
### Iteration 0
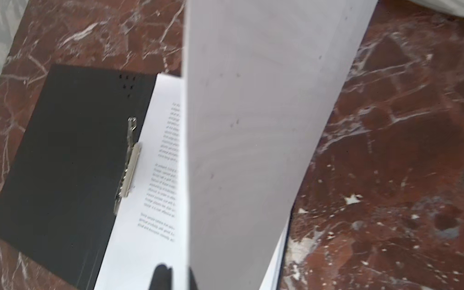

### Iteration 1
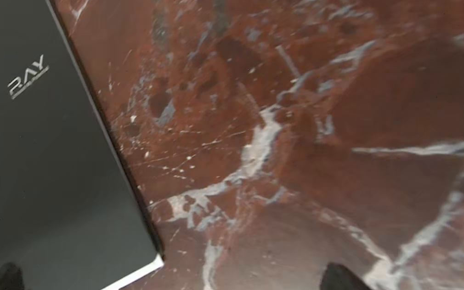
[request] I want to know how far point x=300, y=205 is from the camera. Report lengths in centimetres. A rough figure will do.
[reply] 18 cm.
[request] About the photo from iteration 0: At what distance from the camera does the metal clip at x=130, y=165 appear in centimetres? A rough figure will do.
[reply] 43 cm.
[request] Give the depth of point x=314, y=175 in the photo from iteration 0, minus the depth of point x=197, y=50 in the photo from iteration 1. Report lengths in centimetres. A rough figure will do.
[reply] 19 cm.
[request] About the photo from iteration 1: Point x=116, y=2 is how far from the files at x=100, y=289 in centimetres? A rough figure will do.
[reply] 19 cm.
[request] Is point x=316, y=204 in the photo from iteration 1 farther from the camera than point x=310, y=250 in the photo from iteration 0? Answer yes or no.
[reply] No.
